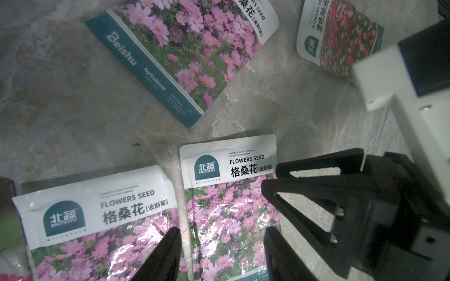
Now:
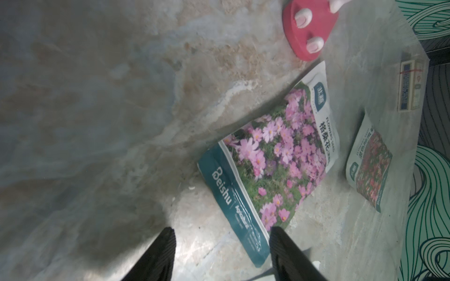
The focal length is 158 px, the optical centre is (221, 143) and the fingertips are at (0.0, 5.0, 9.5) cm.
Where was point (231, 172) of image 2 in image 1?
[127, 36]
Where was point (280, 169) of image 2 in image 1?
[190, 37]
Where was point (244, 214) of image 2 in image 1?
[156, 77]
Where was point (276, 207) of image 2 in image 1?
[195, 73]
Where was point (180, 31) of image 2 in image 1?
out of view
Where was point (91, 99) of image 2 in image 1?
out of view
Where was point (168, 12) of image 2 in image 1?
out of view
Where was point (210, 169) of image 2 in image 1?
[103, 32]
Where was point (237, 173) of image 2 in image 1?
[134, 37]
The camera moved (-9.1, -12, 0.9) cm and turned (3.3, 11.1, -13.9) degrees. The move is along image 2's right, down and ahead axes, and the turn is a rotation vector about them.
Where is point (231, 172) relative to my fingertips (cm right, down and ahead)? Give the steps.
Same point in image 1: (127, 36)
Lens distortion: small
With the camera's turn undone = (127, 36) rotated by (-3.3, -11.1, 13.9) degrees = (117, 12)
Parallax in y = 12 - 172 = -160 px
Pixels from centre = 12 - 143 = -131 px
Depth = (focal length * move down - pixels from centre * move ahead) / parallax = (158 * (-12) - (-131) * 0.9) / (-160) = (-1896 - (-117.9)) / (-160) = -1778.1 / (-160) = 11.1 cm
Right of the camera = (x - centre x) * depth / focal length = (231 - 221) * 11.1 / 158 = 0.7 cm
Down from the camera = (y - centre y) * depth / focal length = (172 - 143) * 11.1 / 158 = 2.0 cm
From the fingertips = (right, down, depth) - fingertips = (0.7, 2.0, 11.1) - (0.0, 5.0, 9.5) = (0.7, -3.0, 1.6) cm
Would closing now pinch that exact spot? no
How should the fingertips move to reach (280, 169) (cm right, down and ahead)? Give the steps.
Same point in image 1: (190, 37)
Lens distortion: small
With the camera's turn undone = (190, 37) rotated by (-3.3, -11.1, 13.9) degrees = (185, 38)
Parallax in y = 38 - 169 = -131 px
Pixels from centre = 38 - 143 = -105 px
Depth = (focal length * move down - pixels from centre * move ahead) / parallax = (158 * (-12) - (-105) * 0.9) / (-131) = (-1896 - (-94.5)) / (-131) = -1801.5 / (-131) = 13.8 cm
Right of the camera: about 5.1 cm
Down from the camera: about 2.1 cm
From the fingertips = (right, down, depth) - fingertips = (5.1, 2.1, 13.8) - (0.0, 5.0, 9.5) = (5.1, -2.9, 4.3) cm
Would closing now pinch that exact spot? no
